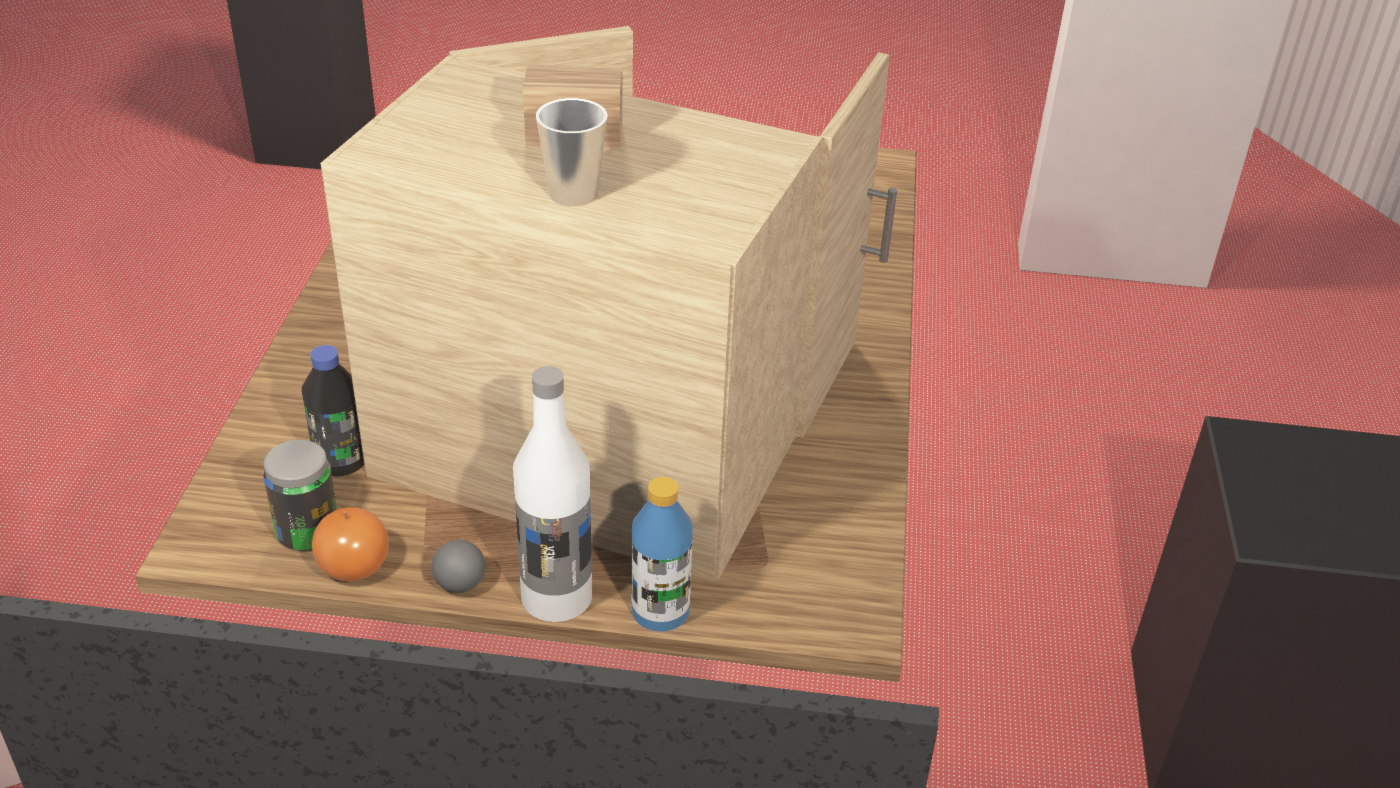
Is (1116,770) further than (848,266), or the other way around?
(1116,770)

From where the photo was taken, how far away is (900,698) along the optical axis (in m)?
2.563

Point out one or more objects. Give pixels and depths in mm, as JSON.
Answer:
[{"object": "bottle", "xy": [332, 411], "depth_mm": 1689}]

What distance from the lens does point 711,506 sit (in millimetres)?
1567

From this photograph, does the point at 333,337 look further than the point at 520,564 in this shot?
Yes

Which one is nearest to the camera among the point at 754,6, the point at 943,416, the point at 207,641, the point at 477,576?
the point at 207,641

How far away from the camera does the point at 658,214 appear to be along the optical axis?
1439mm

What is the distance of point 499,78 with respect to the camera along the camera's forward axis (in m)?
1.645

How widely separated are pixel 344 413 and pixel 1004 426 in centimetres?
177.5

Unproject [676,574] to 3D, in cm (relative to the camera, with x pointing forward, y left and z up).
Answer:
(153.0, 2.4, -18.4)

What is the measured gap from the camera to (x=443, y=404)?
64.10 inches

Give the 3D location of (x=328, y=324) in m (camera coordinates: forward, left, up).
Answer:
(1.978, 0.490, 0.092)

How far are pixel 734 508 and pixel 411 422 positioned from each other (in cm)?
37.2

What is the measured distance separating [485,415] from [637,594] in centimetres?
25.4

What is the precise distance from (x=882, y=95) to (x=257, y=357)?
1.917 m

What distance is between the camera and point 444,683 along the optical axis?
4.158 feet

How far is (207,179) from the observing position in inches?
149.49

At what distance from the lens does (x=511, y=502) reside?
5.517ft
